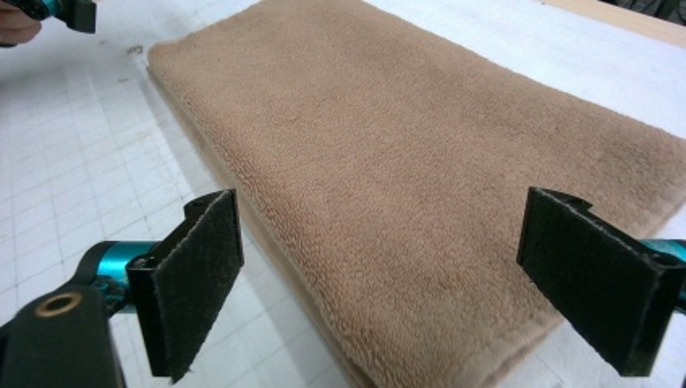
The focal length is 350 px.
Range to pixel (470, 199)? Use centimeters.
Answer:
16.9 centimeters.
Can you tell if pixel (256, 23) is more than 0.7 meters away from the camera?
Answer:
No.
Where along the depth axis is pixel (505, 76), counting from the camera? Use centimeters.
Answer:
21.4 centimeters.
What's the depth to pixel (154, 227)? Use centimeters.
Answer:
20.5 centimeters.
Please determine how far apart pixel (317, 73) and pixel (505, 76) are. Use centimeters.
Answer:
12.3 centimeters.
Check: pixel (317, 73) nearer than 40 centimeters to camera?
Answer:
Yes.
